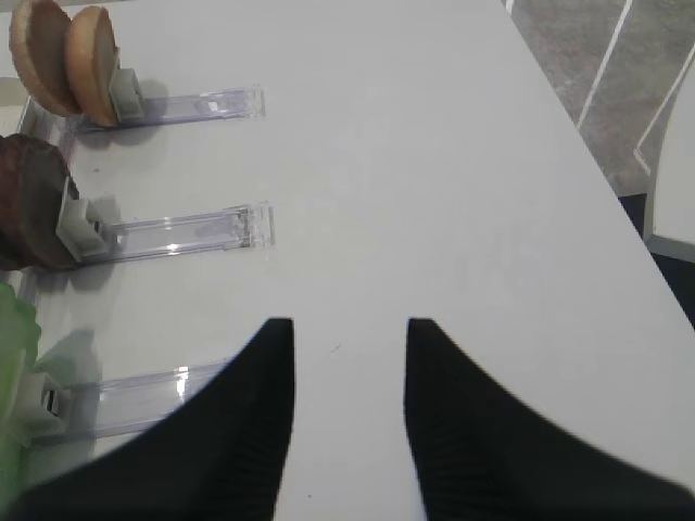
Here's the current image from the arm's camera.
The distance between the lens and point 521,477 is 60 mm.
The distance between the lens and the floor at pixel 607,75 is 1787 mm.
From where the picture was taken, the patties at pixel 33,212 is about 328 mm away.
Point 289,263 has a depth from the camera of 387 mm.
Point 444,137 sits 466 mm from the camera.
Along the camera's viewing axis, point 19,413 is 282 mm out.
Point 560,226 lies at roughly 405 mm from the camera.
